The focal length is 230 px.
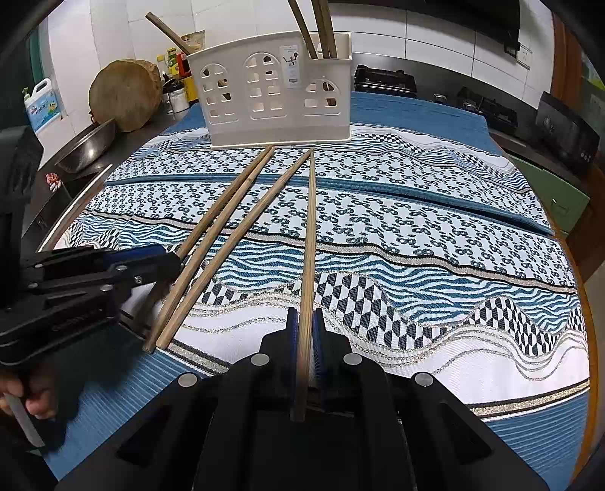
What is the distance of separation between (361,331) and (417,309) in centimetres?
3.9

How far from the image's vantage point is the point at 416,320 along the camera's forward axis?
123mm

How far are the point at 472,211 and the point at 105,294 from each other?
27.8 cm

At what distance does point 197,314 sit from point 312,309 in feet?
0.244

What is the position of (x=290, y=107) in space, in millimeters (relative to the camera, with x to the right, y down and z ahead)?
(-13, -171, 226)

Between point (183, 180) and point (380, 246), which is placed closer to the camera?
point (380, 246)

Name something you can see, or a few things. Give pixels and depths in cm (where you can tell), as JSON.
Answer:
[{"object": "stove", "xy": [386, 81], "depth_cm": 56.6}, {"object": "round wooden block", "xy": [125, 94]}, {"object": "metal bowl", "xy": [87, 147]}]

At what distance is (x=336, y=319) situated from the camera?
0.426 ft

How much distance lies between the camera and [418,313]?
125 mm

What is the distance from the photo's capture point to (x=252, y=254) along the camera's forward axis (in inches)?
6.46

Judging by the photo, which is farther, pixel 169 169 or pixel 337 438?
pixel 169 169

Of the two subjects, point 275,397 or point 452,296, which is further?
point 452,296

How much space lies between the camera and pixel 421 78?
68.2 centimetres

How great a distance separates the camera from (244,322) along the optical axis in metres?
0.133

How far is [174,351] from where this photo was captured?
0.400ft

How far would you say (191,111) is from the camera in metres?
0.443

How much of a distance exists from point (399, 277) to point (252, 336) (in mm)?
99

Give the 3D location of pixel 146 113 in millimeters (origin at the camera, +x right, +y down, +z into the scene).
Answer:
(-515, -479, 534)
